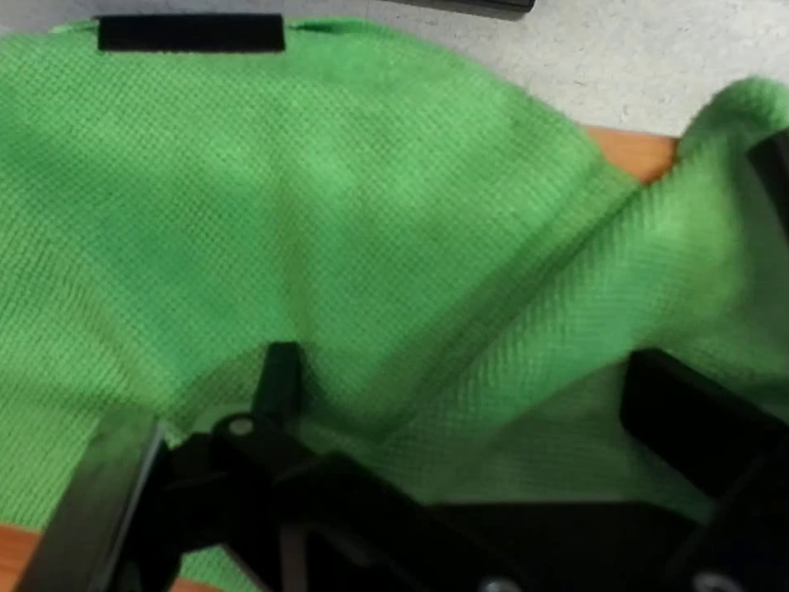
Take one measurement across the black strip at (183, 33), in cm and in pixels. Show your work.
True size ~ 4.7 cm
Endpoints: (98, 33), (283, 33)
Size in the image = 283 - 98 = 185 px
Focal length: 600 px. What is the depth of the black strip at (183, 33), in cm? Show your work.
Depth = focal length * true size / size in the image = 600 * 4.7 / 185 = 15.2 cm
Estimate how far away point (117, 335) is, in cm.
15.5
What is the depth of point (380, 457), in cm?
15.0
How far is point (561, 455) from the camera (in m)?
0.154
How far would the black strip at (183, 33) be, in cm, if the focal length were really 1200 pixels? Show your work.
Depth = focal length * true size / size in the image = 1200 * 4.7 / 185 = 30.5 cm
